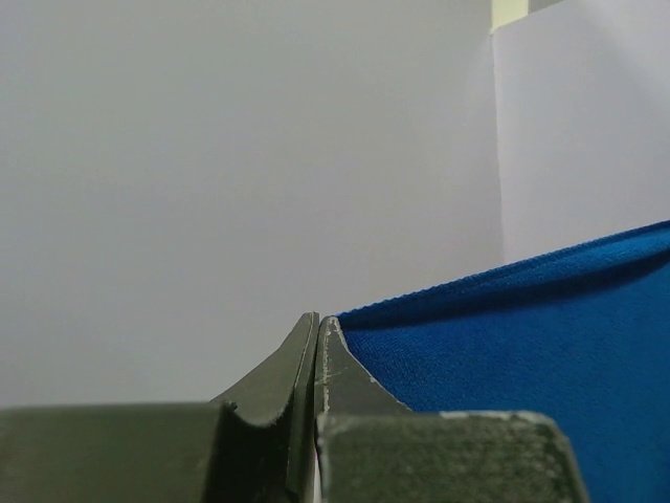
Need depth of the spot at pixel (x=242, y=359) from the camera.
66.5 centimetres.
For this image, determine the depth of the spot at pixel (x=531, y=454).
3.1 centimetres.
For the spot at pixel (x=637, y=143) and the spot at pixel (x=179, y=157), which is farther from the camera?
The spot at pixel (x=637, y=143).
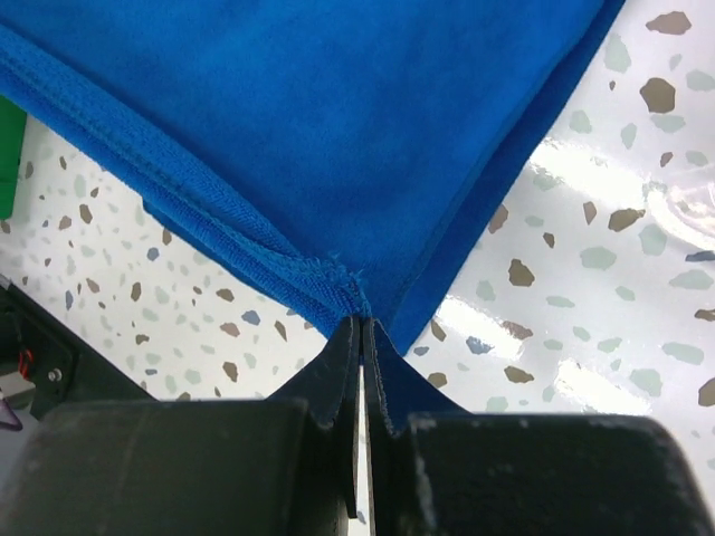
Need depth of the spot at pixel (x=680, y=40) from the camera.
23.9 centimetres.
For this image, determine the depth of the spot at pixel (x=695, y=260).
25.1 centimetres.
For the spot at pixel (x=142, y=365) and the spot at pixel (x=277, y=211), which is farther from the camera?
The spot at pixel (x=142, y=365).
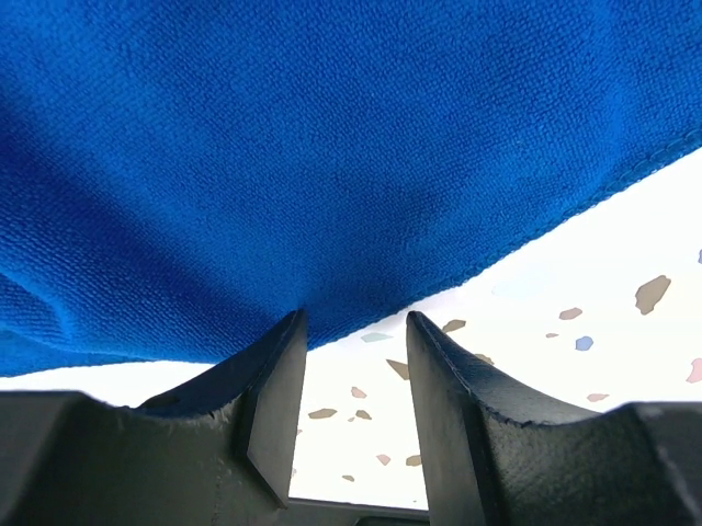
Need depth of the spot at pixel (x=338, y=47) from the camera.
10.0 centimetres.
For this image, determine the depth of the spot at pixel (x=194, y=279).
13.8 centimetres.
For the spot at pixel (x=403, y=45) and the spot at pixel (x=167, y=296), which is farther from the camera?
The spot at pixel (x=167, y=296).
